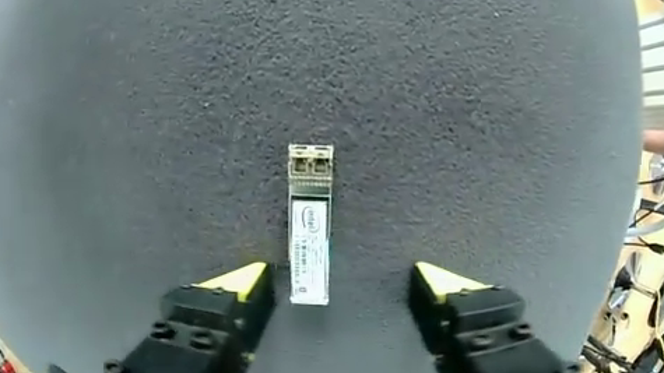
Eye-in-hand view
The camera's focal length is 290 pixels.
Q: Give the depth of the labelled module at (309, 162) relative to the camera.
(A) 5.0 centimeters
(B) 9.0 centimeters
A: B
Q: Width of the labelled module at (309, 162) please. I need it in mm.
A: 13 millimeters
